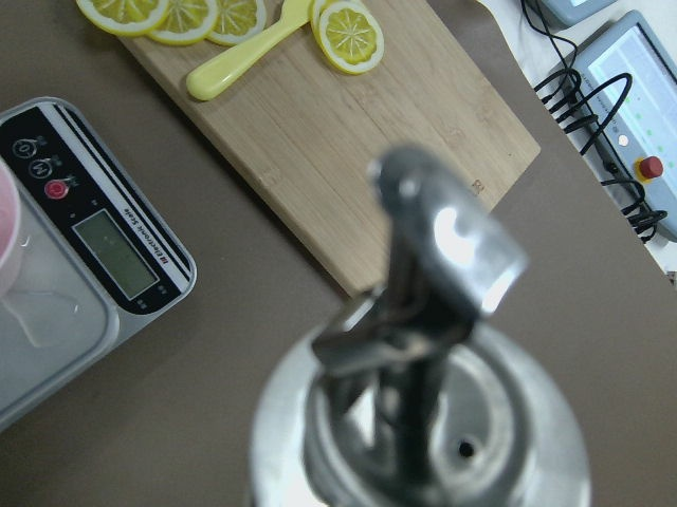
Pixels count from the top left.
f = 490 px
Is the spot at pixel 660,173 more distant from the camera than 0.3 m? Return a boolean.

True

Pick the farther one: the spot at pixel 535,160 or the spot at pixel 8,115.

The spot at pixel 535,160.

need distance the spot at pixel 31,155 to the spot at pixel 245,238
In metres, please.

0.137 m.

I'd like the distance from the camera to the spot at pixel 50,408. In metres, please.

0.283 m.

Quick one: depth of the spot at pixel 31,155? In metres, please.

0.282 m.

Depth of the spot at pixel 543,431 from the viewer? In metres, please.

0.211 m.

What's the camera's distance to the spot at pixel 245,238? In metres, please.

0.347 m.

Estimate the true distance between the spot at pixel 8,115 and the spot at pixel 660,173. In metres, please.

0.701 m.

